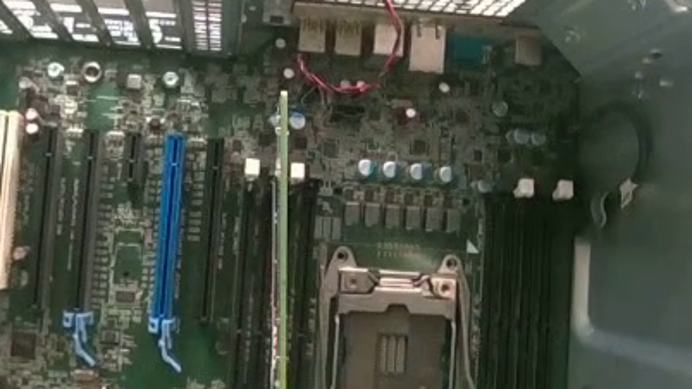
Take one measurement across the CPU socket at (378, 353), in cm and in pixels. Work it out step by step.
True size ≈ 7.7 cm
Endpoints: (316, 349), (467, 359)
Size in pixels = sqrt((467 - 316)^2 + (359 - 349)^2) = 151 px
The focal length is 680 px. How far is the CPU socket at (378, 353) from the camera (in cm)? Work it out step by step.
Distance = focal length * true size / size in pixels = 680 * 7.7 / 151 = 34.7 cm
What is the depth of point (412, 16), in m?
0.322
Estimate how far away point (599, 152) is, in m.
0.333
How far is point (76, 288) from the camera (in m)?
0.329
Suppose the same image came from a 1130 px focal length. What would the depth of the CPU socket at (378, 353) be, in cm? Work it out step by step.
Distance = focal length * true size / size in pixels = 1130 * 7.7 / 151 = 57.6 cm
